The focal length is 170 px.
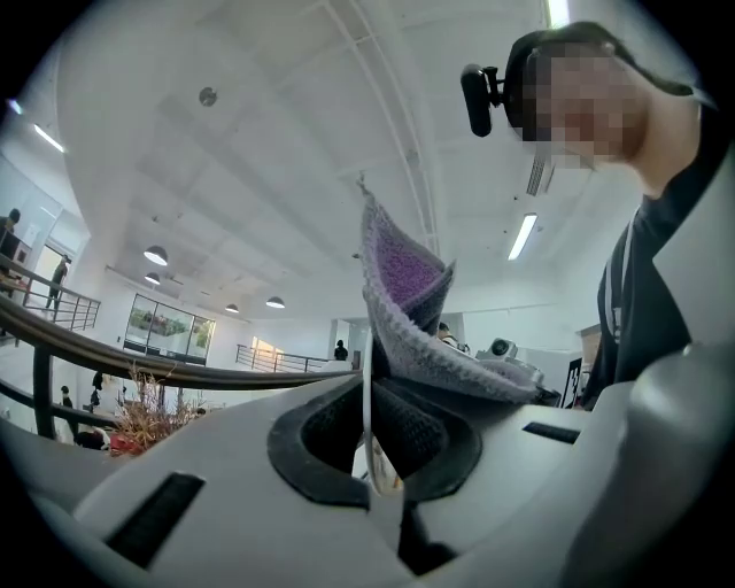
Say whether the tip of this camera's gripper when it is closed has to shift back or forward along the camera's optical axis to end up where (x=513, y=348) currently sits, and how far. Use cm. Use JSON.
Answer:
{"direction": "forward", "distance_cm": 3.3}

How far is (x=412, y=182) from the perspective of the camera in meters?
2.192

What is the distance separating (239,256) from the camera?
4444 millimetres

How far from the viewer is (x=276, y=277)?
5560 millimetres

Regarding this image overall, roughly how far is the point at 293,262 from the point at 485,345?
17.985 ft

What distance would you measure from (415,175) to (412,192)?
25.6cm

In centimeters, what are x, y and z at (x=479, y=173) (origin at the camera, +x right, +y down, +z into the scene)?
(164.8, -171.3, 200.8)

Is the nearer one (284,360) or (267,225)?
(267,225)

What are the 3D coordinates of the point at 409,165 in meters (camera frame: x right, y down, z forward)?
(0.584, -1.722, 2.067)

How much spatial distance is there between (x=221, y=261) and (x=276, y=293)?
220.6 centimetres

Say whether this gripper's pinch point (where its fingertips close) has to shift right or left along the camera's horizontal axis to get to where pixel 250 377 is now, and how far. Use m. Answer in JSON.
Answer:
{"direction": "left", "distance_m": 0.514}

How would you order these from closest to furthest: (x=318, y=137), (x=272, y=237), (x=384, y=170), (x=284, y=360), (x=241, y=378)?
(x=241, y=378) → (x=318, y=137) → (x=384, y=170) → (x=272, y=237) → (x=284, y=360)

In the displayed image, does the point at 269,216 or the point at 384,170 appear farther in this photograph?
the point at 269,216

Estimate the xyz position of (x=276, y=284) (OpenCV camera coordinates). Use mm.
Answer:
(-3388, -235, 6059)

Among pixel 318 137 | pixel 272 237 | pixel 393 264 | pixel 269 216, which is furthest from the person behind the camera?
pixel 272 237

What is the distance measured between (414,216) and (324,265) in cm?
299.7

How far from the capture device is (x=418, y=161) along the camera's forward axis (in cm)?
198.3

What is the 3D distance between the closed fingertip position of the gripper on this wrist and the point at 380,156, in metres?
2.785

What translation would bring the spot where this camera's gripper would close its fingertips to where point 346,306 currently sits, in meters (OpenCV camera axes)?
(-0.600, 0.389, 4.785)

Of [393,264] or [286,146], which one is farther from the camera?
[286,146]

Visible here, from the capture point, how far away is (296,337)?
535.1cm

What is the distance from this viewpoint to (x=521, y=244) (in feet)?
7.727

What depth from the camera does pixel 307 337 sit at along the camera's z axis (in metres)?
5.205

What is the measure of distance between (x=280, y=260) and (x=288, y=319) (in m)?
2.109

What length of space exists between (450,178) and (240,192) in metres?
3.716

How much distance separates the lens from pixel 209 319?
549.7cm

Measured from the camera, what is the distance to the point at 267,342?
5.741 metres
